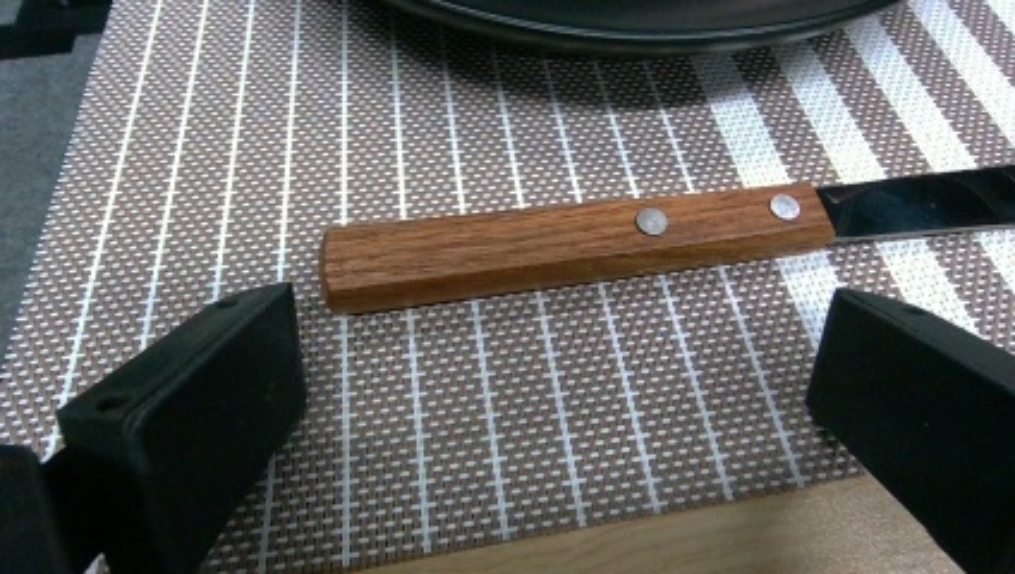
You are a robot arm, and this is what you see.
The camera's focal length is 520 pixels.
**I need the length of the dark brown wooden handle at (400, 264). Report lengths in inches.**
4 inches.

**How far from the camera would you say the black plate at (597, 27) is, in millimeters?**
101 millimeters.

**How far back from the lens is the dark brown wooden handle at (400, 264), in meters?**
0.09 meters.

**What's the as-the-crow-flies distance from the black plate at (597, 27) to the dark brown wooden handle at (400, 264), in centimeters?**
6 centimeters.

